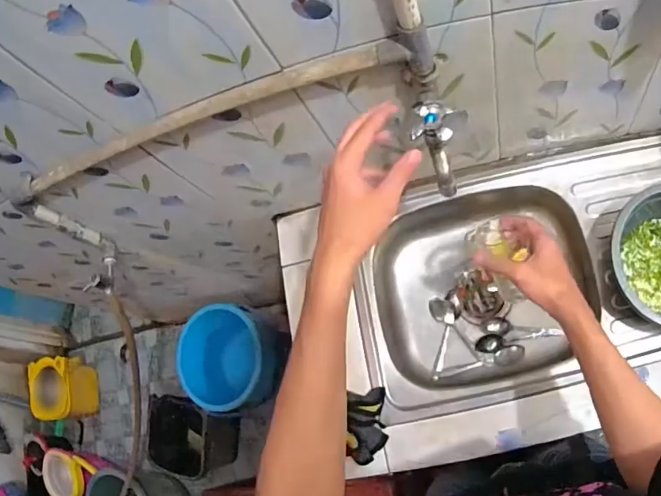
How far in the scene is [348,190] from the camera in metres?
0.448

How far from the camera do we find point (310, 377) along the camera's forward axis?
41.1 centimetres

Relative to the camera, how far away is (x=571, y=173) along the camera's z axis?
804 millimetres

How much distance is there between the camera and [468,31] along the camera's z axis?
50.6 cm

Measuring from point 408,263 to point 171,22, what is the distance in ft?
2.075

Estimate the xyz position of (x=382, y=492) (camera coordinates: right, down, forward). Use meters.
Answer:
(0.076, 0.441, 0.807)

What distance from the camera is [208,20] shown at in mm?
452

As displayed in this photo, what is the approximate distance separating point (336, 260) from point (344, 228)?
0.098ft

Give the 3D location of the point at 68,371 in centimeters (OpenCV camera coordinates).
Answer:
(-106.1, 44.3, 167.8)

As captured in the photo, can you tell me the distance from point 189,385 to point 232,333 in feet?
0.722

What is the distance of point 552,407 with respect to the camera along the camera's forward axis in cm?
68.6

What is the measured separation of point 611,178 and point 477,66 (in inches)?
15.70

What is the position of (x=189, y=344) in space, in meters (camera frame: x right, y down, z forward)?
(-0.429, 0.273, 1.399)

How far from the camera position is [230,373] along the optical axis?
1364 millimetres

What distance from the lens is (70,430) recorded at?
1894mm

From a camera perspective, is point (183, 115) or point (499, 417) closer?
point (183, 115)

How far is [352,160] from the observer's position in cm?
45.4

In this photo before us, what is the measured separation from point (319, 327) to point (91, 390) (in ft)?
6.047

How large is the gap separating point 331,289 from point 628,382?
0.301 meters
